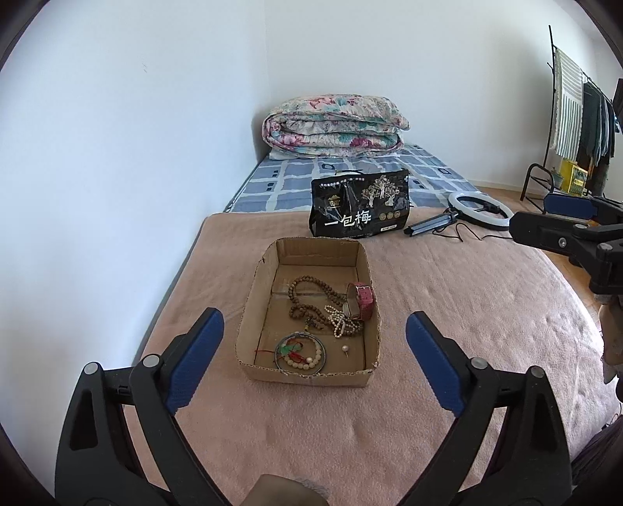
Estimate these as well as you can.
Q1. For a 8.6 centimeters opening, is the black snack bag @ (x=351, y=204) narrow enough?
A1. no

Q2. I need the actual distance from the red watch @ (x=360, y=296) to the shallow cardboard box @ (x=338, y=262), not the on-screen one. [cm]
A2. 14.8 centimeters

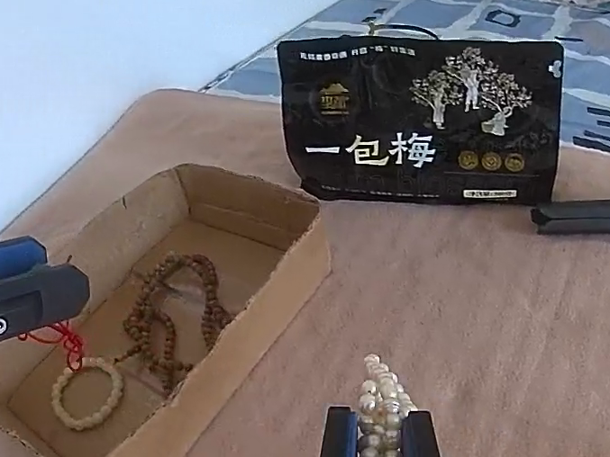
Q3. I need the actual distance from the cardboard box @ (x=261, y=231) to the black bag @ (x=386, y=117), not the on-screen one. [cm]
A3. 14.2 centimeters

